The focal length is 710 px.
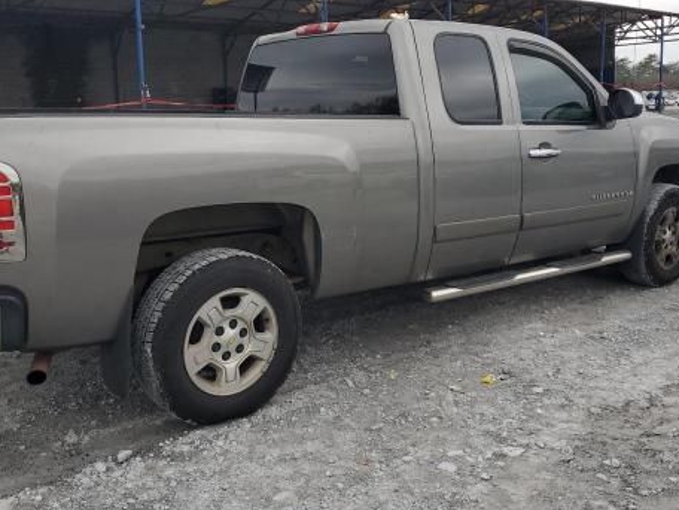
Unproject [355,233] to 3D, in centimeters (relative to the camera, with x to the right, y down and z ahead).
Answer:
(7, -10, 342)

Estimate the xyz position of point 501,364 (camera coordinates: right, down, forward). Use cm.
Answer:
(86, 58, 385)

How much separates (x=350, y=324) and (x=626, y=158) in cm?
216

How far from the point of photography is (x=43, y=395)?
136 inches

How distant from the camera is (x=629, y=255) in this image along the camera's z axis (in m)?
5.00

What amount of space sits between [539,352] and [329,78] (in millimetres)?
1935

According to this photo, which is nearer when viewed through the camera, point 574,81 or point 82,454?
point 82,454

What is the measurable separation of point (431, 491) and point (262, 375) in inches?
36.9

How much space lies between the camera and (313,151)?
3.23 meters

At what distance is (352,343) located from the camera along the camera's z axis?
13.7 ft

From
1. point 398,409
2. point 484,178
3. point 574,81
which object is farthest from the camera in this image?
point 574,81

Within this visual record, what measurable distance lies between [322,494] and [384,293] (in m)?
2.44

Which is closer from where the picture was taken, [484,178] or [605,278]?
[484,178]

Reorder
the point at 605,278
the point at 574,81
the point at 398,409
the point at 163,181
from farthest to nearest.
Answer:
the point at 605,278
the point at 574,81
the point at 398,409
the point at 163,181

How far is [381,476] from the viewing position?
272 cm

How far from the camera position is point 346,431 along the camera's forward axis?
10.1ft

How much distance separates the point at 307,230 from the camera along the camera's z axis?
3391 mm

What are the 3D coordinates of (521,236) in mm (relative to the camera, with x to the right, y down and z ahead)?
(1070, -111, 4237)

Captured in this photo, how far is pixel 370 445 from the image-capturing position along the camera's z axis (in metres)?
2.96

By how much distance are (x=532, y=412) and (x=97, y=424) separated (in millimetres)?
1950

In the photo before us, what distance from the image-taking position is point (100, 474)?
2.73 m

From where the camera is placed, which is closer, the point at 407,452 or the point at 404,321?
the point at 407,452

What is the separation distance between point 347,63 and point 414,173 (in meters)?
0.82
